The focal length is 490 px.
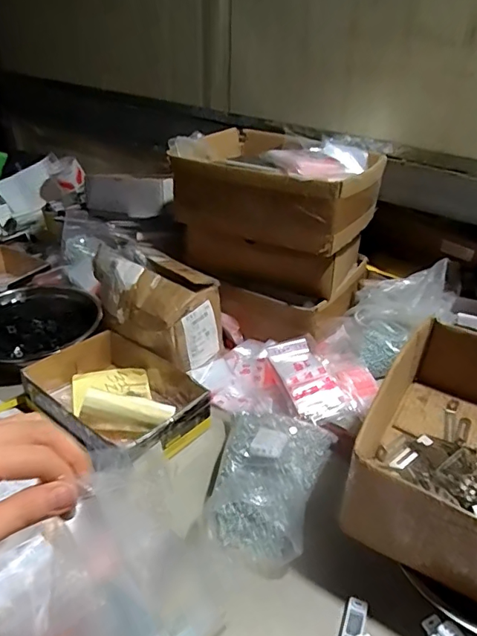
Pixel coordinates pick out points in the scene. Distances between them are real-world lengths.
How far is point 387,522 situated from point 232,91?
0.961 metres

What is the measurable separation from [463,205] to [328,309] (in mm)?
304

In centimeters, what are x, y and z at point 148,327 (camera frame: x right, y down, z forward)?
(-14.4, 1.5, 79.2)

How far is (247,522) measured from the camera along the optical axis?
627mm

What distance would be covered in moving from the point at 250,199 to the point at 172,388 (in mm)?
333

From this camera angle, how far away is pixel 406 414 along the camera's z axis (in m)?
0.696

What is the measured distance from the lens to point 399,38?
2.661 ft

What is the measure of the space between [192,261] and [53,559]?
56.6 centimetres

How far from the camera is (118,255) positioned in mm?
844

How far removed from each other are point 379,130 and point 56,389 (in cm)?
74.1

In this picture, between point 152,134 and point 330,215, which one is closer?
point 330,215

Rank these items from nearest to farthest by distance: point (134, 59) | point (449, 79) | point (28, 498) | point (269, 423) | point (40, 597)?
point (28, 498), point (40, 597), point (269, 423), point (449, 79), point (134, 59)

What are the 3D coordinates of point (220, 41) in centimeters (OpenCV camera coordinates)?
(-3.9, -59.7, 106.3)

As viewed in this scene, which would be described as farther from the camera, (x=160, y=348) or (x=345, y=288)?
(x=345, y=288)

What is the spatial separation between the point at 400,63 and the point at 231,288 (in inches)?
18.83

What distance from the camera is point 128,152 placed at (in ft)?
4.297

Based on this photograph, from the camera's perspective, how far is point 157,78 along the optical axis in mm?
1520

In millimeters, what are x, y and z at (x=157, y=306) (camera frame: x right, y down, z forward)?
(-130, -18, 787)

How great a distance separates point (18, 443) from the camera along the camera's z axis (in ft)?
1.006

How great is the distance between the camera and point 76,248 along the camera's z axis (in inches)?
39.23

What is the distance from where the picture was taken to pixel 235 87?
43.61 inches

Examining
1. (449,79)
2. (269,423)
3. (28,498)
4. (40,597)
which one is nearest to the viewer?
(28,498)
